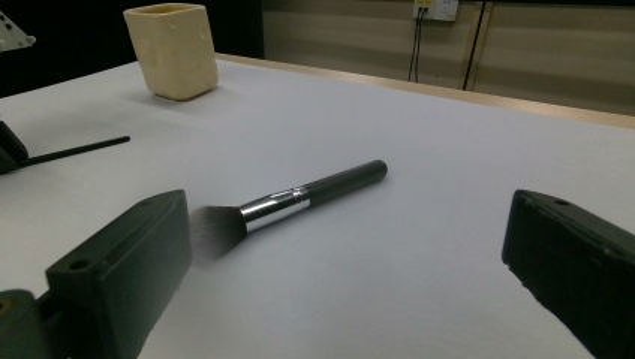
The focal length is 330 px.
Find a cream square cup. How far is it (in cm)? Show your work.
Location: (168, 26)
Edges: (137, 59), (212, 42)
Size in the image = √((212 - 137)² + (59 - 42)²) = 77 px
Actual size ≈ 9.8 cm
Depth = focal length · actual size / size in the image = 330 · 9.8 / 77 = 42.0 cm
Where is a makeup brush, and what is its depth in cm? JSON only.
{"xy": [220, 225], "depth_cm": 21.0}
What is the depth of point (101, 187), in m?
0.281
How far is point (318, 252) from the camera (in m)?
0.215
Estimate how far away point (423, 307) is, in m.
0.179
